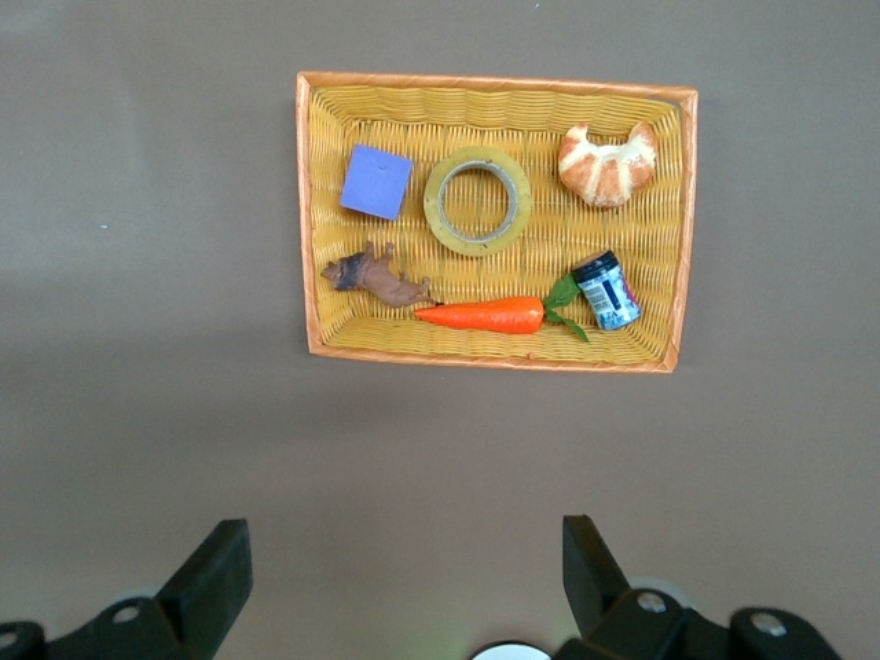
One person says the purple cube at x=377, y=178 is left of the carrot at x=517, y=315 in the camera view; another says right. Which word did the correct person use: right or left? Left
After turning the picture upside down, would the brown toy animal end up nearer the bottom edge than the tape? No
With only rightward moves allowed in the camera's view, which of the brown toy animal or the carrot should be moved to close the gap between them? The brown toy animal
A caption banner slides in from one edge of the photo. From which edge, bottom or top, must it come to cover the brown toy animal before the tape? Bottom
